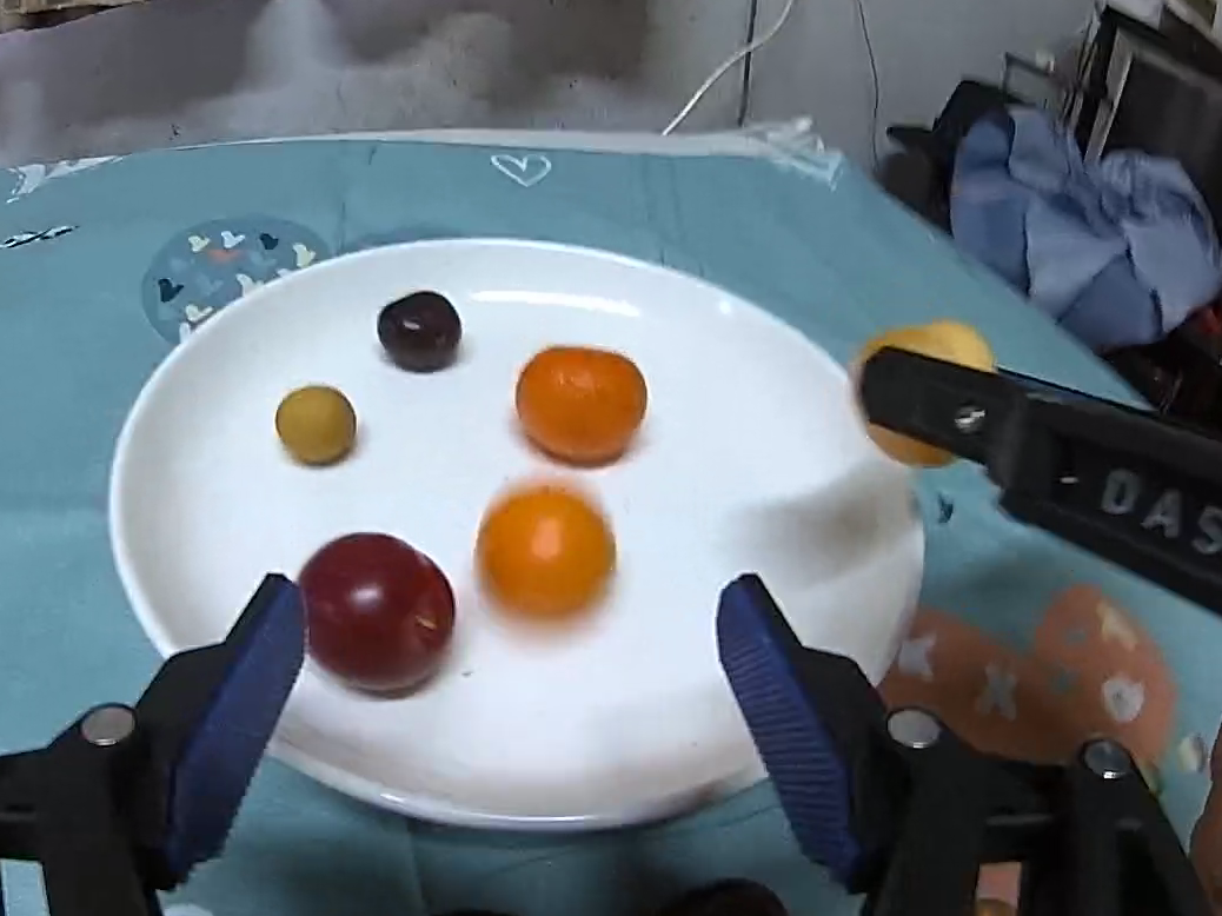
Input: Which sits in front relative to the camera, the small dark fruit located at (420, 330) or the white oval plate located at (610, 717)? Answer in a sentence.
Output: Of the small dark fruit located at (420, 330) and the white oval plate located at (610, 717), the one in front from the camera's view is the white oval plate.
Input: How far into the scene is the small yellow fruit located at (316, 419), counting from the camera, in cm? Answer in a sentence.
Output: In this image, the depth of the small yellow fruit located at (316, 419) is roughly 22.5 cm.
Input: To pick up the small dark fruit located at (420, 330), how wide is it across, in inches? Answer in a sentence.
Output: The small dark fruit located at (420, 330) is approximately 1.2 in in width.
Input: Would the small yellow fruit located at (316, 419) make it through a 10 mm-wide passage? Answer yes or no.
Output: no
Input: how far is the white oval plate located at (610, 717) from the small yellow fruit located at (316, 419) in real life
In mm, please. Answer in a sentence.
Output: From the small yellow fruit located at (316, 419) to the white oval plate located at (610, 717) it is 127 mm.
